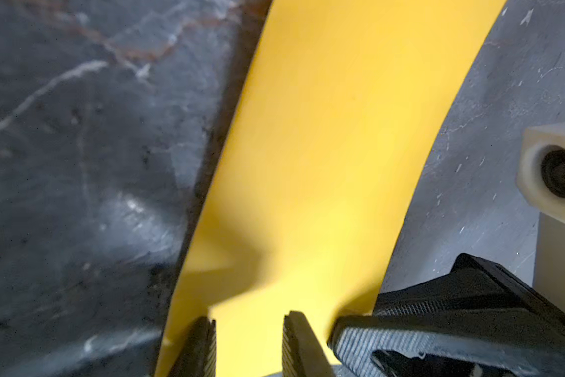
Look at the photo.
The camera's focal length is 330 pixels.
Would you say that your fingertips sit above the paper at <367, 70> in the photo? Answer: no
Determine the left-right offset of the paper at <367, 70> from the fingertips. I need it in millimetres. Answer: right by 33 millimetres
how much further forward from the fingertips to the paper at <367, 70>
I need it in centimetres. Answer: 2.7 centimetres
